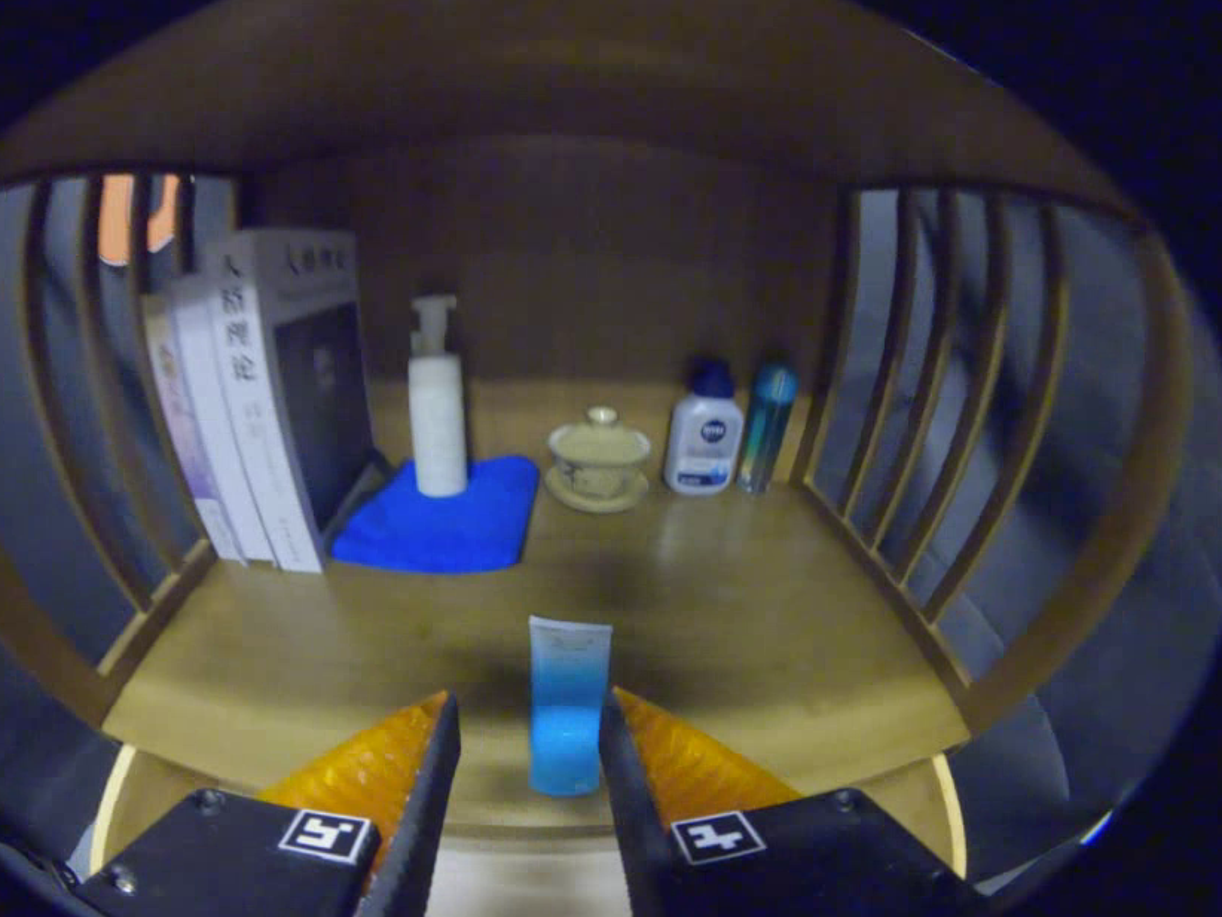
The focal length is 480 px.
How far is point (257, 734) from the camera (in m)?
0.190
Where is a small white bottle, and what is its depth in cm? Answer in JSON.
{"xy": [702, 442], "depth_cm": 38.6}
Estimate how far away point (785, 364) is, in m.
0.366
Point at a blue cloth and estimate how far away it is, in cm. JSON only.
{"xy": [431, 535], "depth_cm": 33.3}
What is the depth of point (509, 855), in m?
0.148
